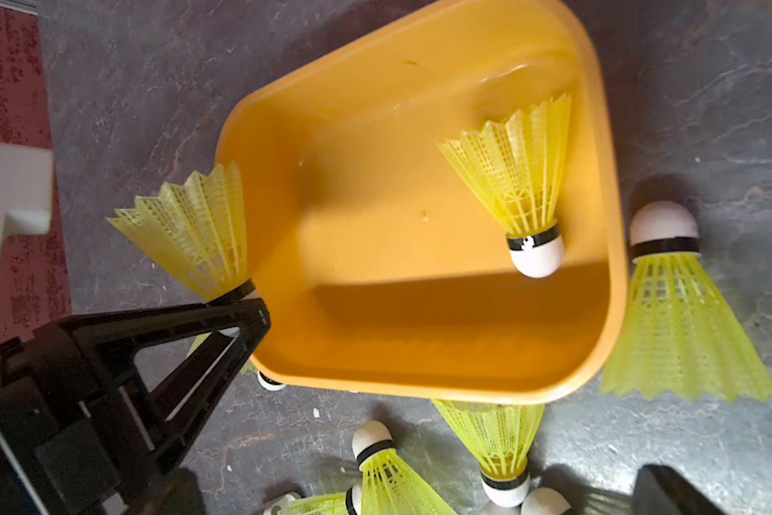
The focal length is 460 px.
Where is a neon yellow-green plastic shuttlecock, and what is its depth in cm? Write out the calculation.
Pixel: (683, 349)
Endpoints: (690, 398), (694, 221)
Size in pixels = √((694 − 690)² + (398 − 221)²) = 177 px
Real size ≈ 6.9 cm
Distance = focal length × real size ÷ size in pixels = 460 × 6.9 ÷ 177 = 17.9 cm
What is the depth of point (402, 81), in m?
0.263
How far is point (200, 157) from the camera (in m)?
0.425
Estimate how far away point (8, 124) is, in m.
0.639
